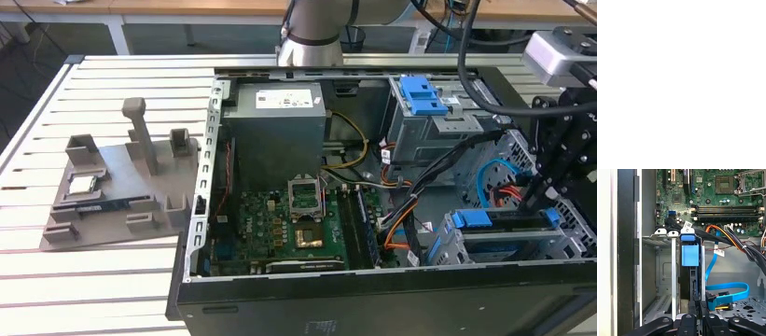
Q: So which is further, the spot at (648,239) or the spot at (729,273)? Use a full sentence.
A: Between the spot at (729,273) and the spot at (648,239), the one that lies farther from the camera is the spot at (729,273).
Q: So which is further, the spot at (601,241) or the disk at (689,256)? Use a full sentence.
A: Between the disk at (689,256) and the spot at (601,241), the one that lies farther from the camera is the spot at (601,241).
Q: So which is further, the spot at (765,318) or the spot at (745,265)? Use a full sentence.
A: Between the spot at (745,265) and the spot at (765,318), the one that lies farther from the camera is the spot at (745,265).
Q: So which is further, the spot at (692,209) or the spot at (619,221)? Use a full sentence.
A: Between the spot at (619,221) and the spot at (692,209), the one that lies farther from the camera is the spot at (692,209).
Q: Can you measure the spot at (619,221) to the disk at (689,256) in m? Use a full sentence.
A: Taking depth into account, the spot at (619,221) and the disk at (689,256) are 0.092 m apart.
